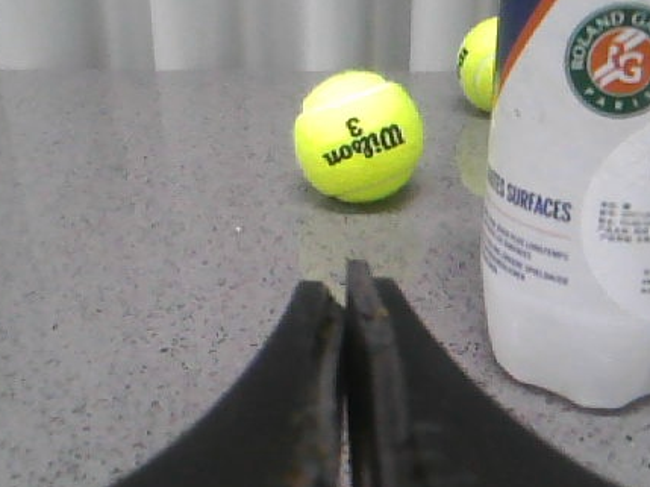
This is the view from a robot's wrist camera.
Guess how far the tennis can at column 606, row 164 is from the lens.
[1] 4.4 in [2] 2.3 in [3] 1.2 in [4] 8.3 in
[4] 8.3 in

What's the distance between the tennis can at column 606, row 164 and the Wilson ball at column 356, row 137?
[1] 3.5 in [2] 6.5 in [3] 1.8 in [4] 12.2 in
[2] 6.5 in

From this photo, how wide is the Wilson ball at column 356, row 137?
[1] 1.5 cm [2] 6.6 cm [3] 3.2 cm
[2] 6.6 cm

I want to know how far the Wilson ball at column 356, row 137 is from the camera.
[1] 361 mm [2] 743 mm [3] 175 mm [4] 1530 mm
[1] 361 mm

